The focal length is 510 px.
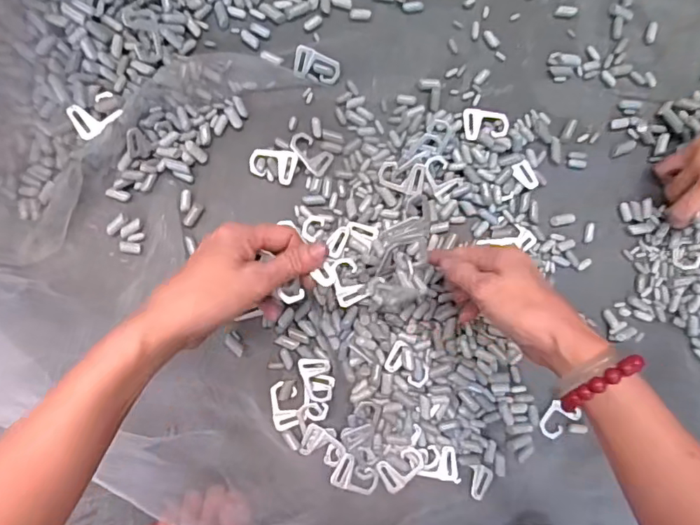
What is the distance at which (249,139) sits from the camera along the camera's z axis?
0.478 meters

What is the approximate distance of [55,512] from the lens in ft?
0.949

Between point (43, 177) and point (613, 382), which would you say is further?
point (43, 177)

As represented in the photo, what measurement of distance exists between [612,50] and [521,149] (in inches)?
5.23

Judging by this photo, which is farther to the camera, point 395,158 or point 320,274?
point 395,158

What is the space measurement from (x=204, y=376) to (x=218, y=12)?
0.332m

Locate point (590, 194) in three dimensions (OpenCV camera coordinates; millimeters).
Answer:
(235, -66, 503)

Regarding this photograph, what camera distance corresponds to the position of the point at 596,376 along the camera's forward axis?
1.017ft

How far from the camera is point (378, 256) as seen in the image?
469 mm

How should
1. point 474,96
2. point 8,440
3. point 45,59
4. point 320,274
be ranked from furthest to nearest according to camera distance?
1. point 474,96
2. point 45,59
3. point 320,274
4. point 8,440

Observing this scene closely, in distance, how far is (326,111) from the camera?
47.9 cm

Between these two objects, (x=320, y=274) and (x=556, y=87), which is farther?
(x=556, y=87)

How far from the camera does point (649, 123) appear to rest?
499 mm

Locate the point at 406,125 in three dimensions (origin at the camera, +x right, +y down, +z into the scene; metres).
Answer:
(0.053, -0.129, 0.482)

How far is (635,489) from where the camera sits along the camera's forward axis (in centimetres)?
30.0

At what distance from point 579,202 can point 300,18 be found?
1.046 ft

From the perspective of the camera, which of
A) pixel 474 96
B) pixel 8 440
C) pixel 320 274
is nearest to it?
pixel 8 440

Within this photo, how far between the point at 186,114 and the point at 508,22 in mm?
316

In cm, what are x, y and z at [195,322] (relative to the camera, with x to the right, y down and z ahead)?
(-9.5, 3.7, 31.7)

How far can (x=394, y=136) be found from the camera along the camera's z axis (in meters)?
0.484

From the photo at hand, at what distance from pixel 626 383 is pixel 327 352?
0.794 ft

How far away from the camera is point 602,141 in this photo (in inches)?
19.71

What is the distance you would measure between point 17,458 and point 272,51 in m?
0.373
